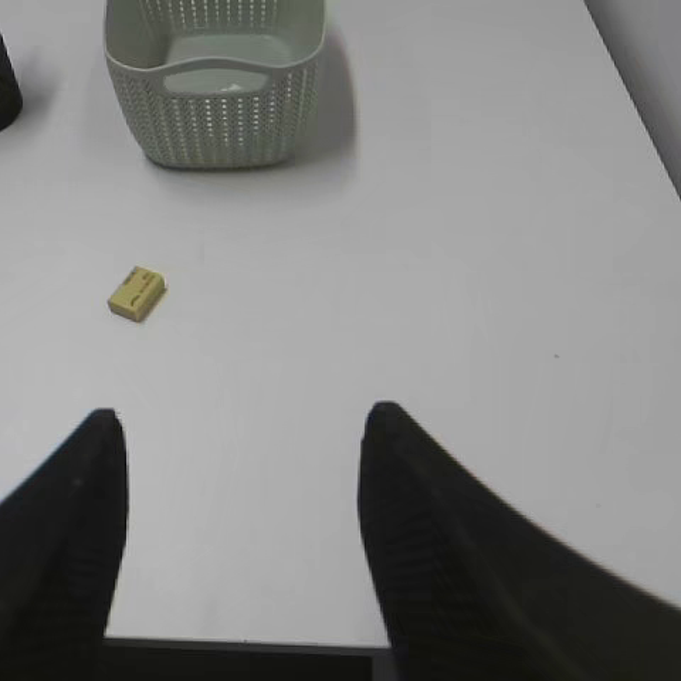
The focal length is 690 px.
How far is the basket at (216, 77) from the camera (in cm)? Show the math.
Actual span ≈ 12.8 cm
Edges: (114, 84), (317, 84)
Apparent span = 317 - 114 = 203 px
Depth = focal length * actual span / apparent span = 690 * 12.8 / 203 = 43.5 cm
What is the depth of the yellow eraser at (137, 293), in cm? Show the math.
Actual span ≈ 3.3 cm
Edges: (122, 315), (153, 272)
Apparent span = sqrt((153 - 122)^2 + (315 - 272)^2) = 53 px
Depth = focal length * actual span / apparent span = 690 * 3.3 / 53 = 43.0 cm
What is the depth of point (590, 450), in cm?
35.2
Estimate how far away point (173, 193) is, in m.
0.48
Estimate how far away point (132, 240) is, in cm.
45.3
